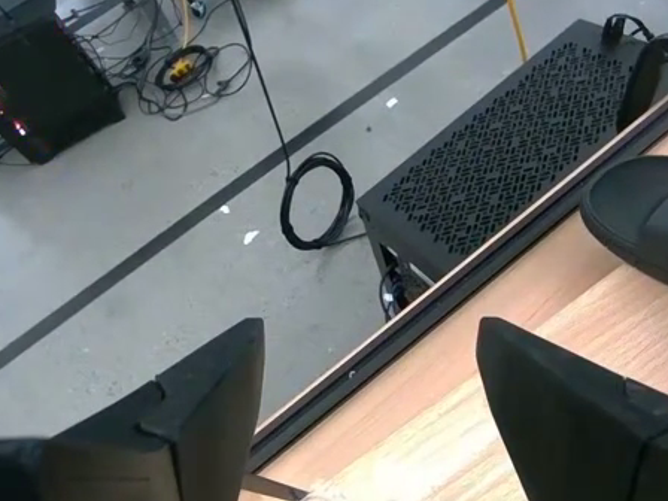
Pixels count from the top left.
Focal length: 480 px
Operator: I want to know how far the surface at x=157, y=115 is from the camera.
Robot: I'd say 207.9 centimeters.
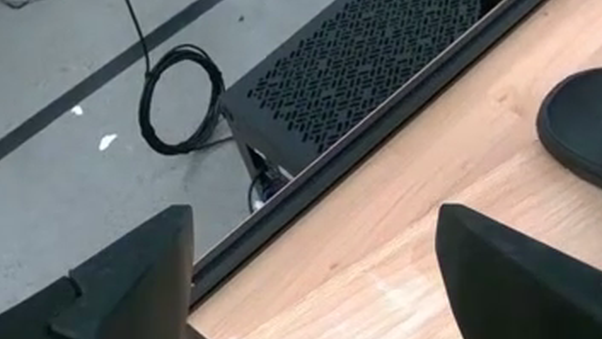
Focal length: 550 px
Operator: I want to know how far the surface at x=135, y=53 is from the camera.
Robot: I'd say 169.8 centimeters.
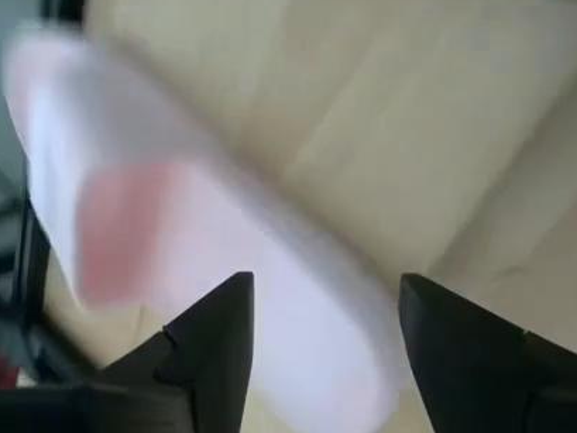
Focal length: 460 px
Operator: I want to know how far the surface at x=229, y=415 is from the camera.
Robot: I'd say 8.0 centimeters.
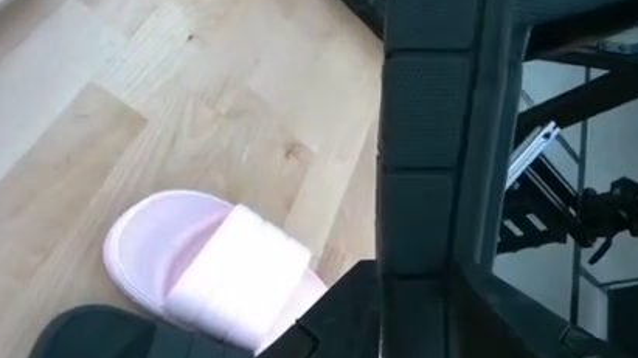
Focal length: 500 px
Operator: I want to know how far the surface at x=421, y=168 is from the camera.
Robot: I'd say 9.7 centimeters.
